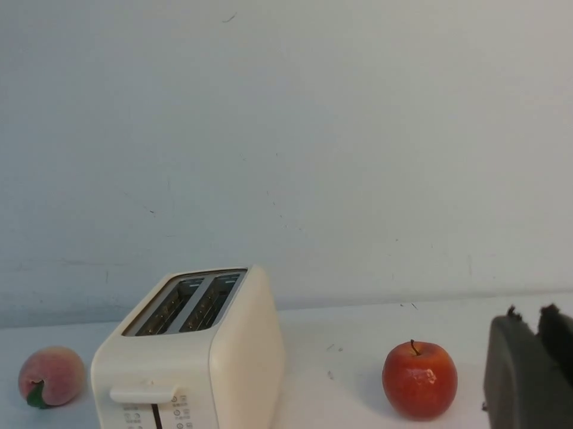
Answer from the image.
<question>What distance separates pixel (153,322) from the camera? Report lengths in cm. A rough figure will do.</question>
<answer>Estimated at 53 centimetres.</answer>
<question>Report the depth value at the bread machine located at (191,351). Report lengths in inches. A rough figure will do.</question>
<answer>Depth: 18 inches.</answer>
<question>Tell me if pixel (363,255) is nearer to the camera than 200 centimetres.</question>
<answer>Yes</answer>
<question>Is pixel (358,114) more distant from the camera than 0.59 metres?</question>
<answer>Yes</answer>
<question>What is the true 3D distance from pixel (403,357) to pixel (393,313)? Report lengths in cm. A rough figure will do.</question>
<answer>The distance is about 25 centimetres.</answer>
